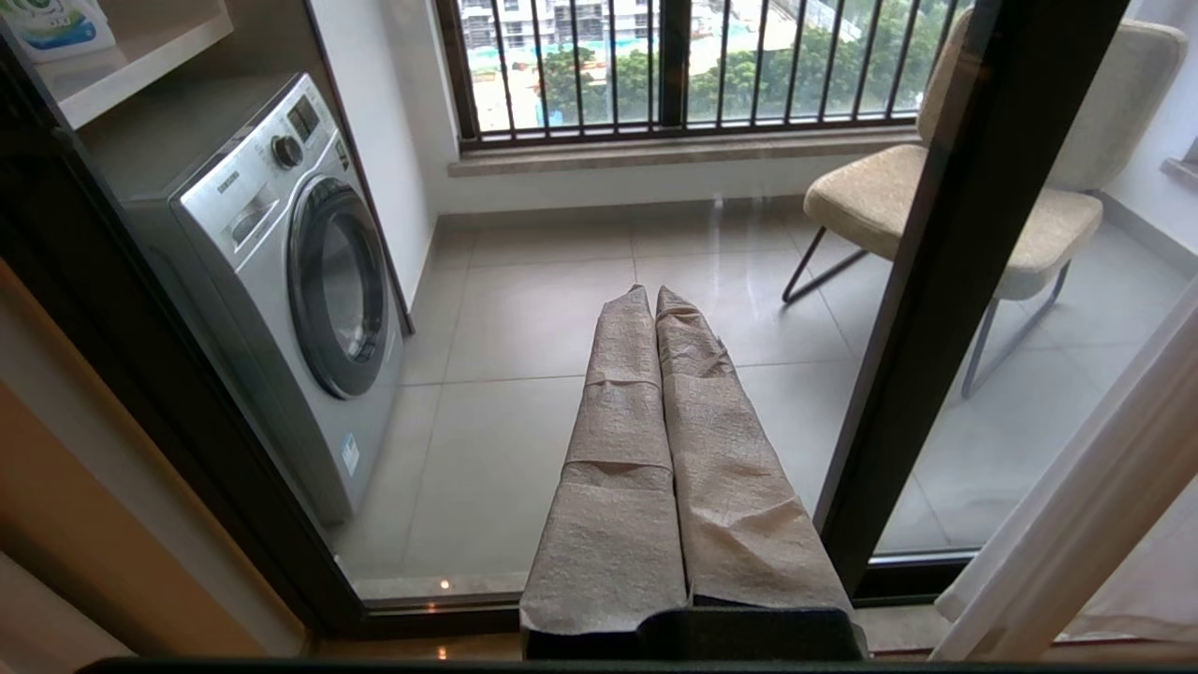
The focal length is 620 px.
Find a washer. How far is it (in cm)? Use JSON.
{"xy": [218, 153], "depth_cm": 95.2}
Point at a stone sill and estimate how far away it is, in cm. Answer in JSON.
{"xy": [846, 141], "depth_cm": 202.2}
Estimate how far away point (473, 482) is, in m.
1.46
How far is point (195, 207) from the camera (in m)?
0.88
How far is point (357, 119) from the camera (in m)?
1.48
